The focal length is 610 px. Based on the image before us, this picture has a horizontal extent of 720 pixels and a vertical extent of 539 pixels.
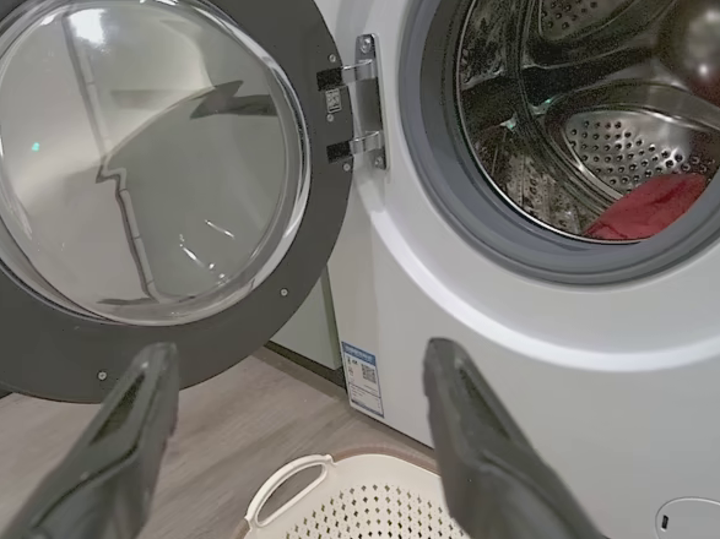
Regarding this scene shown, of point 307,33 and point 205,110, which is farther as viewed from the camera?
point 307,33

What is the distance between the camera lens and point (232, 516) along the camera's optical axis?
0.801 meters

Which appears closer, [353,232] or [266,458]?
[353,232]

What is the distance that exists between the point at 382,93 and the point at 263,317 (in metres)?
0.276

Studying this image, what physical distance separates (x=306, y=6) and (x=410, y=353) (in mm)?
441

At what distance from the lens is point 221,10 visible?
0.497 m

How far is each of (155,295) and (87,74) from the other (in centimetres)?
19.7

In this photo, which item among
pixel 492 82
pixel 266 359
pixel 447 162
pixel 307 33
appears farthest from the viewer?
pixel 266 359

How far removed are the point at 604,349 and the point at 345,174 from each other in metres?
0.317

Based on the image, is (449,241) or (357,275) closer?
(449,241)

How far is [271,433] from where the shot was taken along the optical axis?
3.140ft

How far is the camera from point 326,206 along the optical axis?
659 mm

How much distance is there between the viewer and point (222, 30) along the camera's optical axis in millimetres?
489

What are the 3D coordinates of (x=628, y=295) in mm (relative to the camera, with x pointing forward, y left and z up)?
(571, -243, -25)

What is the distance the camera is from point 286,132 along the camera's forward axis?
1.835 ft

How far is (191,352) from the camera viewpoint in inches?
23.90

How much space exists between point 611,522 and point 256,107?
1.882ft

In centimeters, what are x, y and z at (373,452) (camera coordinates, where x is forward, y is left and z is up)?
(65.9, -1.4, -20.1)

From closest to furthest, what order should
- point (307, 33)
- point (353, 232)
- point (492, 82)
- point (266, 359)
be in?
point (307, 33)
point (353, 232)
point (492, 82)
point (266, 359)

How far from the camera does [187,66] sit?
47.9 centimetres

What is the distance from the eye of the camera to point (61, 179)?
449 mm

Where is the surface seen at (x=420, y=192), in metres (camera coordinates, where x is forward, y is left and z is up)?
(0.681, -0.067, 0.085)

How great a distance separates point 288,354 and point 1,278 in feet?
2.297
